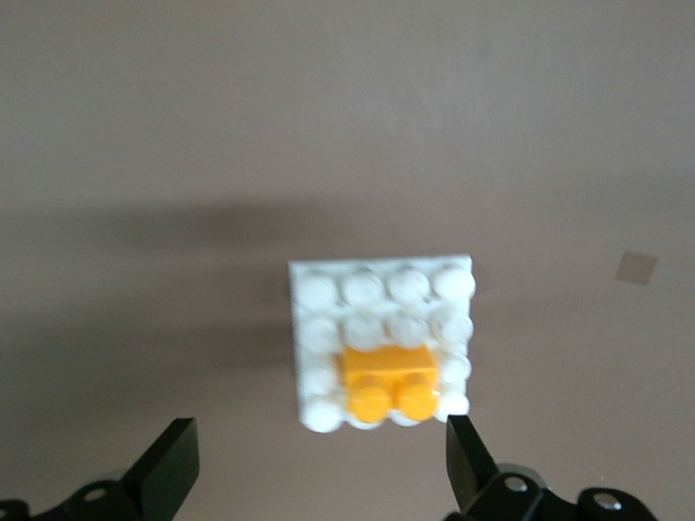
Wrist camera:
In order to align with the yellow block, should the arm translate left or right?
right

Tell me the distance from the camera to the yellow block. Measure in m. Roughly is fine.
approx. 0.27 meters

